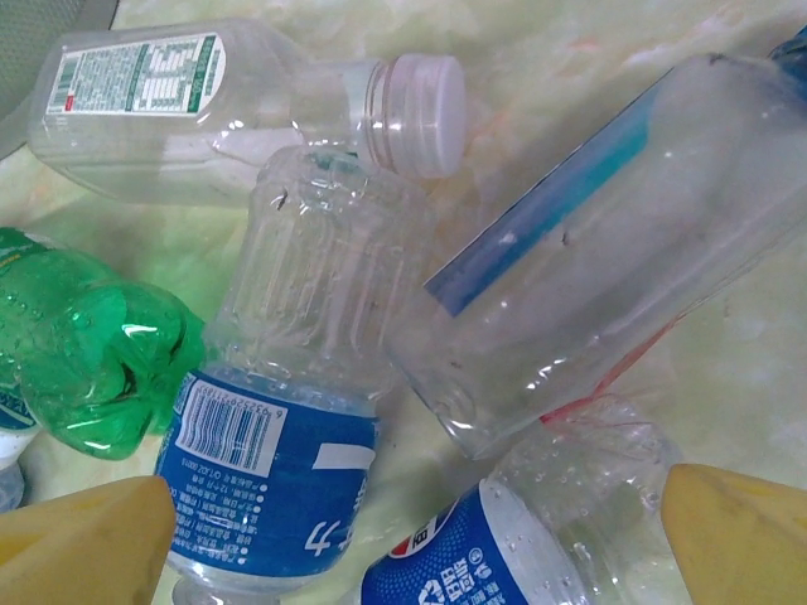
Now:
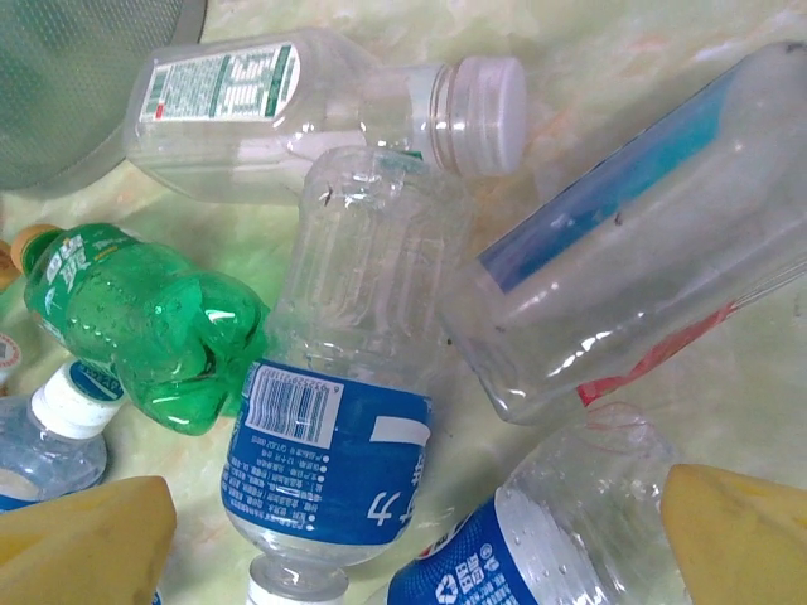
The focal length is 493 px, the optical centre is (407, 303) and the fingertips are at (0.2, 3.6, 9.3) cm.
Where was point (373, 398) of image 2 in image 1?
[319, 424]
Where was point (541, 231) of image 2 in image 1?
[490, 253]
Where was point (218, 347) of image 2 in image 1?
[138, 364]
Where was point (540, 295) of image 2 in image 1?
[493, 323]
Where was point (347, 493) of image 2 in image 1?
[284, 525]
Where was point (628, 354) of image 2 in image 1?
[588, 379]
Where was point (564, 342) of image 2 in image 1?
[521, 370]
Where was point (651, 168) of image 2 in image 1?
[590, 181]
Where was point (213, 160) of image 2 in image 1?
[135, 158]
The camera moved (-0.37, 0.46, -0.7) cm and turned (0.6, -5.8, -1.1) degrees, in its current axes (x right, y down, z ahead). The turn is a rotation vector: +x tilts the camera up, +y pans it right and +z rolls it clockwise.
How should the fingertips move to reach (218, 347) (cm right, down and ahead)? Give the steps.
Match in image 1: (138, 364)
Lens distortion: small, but the point shifts too little to triangulate reliably
Depth: about 17.7 cm
Right of the camera = (x - centre x) * depth / focal length = (218 - 407) * 17.7 / 493 = -6.8 cm
Down from the camera = (y - centre y) * depth / focal length = (347 - 303) * 17.7 / 493 = 1.6 cm
Offset = (right, down, depth) - fingertips = (-6.8, 1.6, 17.7) - (0.2, 3.6, 9.3) = (-7.0, -2.0, 8.4) cm
If I closed now, would that point be between the fingertips? no
